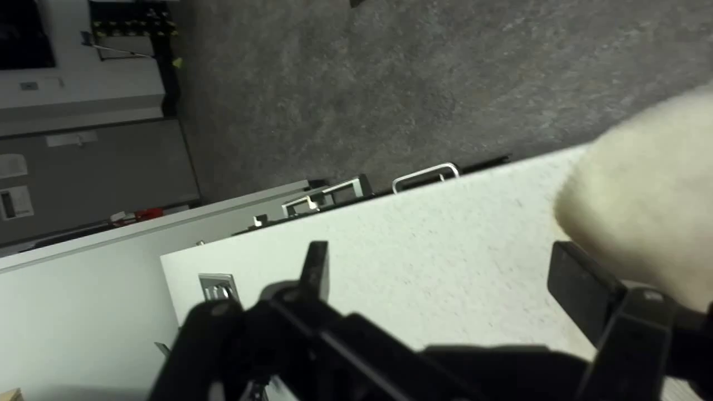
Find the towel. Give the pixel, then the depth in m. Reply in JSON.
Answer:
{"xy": [646, 200], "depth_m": 0.177}

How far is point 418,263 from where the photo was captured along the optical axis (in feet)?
1.028

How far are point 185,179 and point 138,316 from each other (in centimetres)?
338.8

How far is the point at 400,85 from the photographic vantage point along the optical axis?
1.636 meters

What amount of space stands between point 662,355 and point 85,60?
5.185 metres

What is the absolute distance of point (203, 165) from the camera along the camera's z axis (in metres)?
4.489

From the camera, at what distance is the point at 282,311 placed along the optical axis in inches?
4.30

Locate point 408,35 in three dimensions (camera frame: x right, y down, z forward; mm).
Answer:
(188, -634, 1557)

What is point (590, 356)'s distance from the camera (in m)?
0.216

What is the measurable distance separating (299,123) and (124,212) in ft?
9.482

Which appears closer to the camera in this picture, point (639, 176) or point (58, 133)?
point (639, 176)

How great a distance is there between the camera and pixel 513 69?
1205mm

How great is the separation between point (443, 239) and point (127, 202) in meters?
4.787

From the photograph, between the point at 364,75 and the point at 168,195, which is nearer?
the point at 364,75

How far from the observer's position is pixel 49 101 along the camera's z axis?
3894 mm

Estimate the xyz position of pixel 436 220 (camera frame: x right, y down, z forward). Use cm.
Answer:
(5.5, 1.3, 28.7)

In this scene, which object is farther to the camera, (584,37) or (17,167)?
(17,167)

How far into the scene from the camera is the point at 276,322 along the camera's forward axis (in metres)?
0.111
